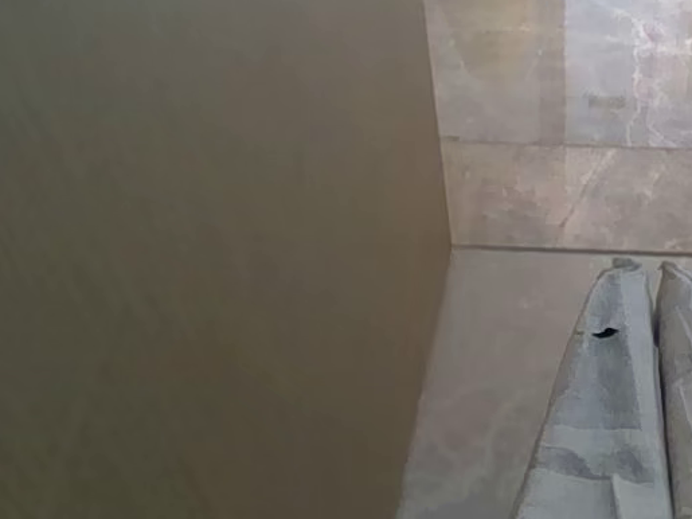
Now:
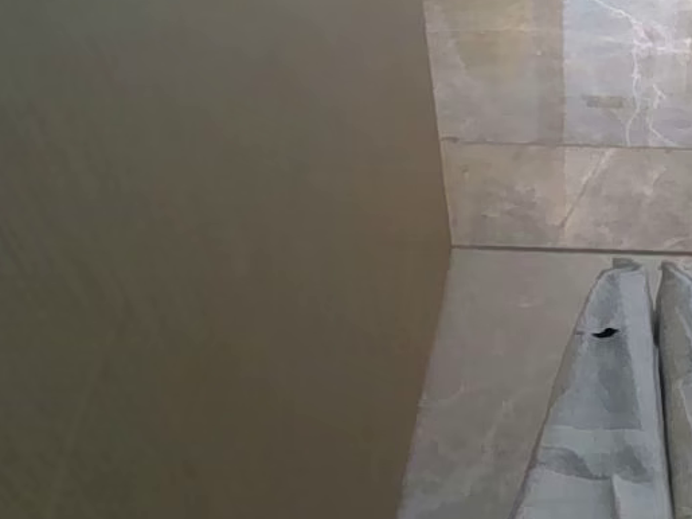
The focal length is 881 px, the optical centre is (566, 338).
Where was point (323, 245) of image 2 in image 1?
[322, 244]
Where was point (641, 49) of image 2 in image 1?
[642, 49]
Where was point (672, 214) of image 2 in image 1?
[672, 215]
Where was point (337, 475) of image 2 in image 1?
[335, 475]
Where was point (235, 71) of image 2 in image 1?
[234, 70]
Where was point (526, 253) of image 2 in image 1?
[526, 253]
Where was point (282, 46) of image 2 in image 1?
[282, 45]
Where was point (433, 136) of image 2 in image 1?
[433, 136]
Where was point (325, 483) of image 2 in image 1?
[323, 483]
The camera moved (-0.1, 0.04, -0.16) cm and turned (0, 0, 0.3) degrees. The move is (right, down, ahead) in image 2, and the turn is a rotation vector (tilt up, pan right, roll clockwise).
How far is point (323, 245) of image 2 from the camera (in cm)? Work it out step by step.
Match in image 1: (322, 244)
Lens distortion: small
With the camera's turn undone = (322, 244) rotated by (0, 0, -0.3) degrees = (322, 245)
Disparity in x = 322 - 323 = -1 px, too small to triangulate
Estimated depth ≈ 61.4 cm
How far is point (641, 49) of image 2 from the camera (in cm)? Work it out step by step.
Match in image 1: (642, 49)
Lens distortion: small
With the camera's turn undone = (642, 49) rotated by (0, 0, -0.3) degrees = (640, 49)
Disparity in x = 640 - 641 = -1 px, too small to triangulate
Estimated depth ≈ 154.1 cm
